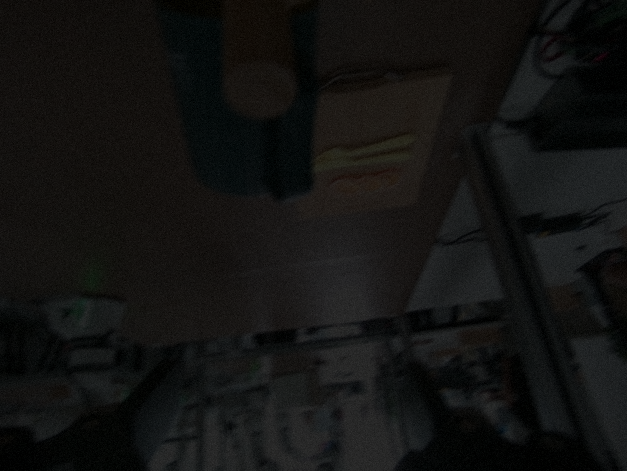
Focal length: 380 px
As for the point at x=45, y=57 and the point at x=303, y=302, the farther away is the point at x=303, y=302.
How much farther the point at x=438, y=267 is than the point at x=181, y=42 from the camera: 106 centimeters.
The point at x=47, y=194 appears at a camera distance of 64 centimeters.
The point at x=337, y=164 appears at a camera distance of 62 centimeters.
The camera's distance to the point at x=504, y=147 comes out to 67 centimeters.
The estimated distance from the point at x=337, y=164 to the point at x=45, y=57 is 40 centimeters.
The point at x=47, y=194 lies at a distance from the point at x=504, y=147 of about 79 centimeters.
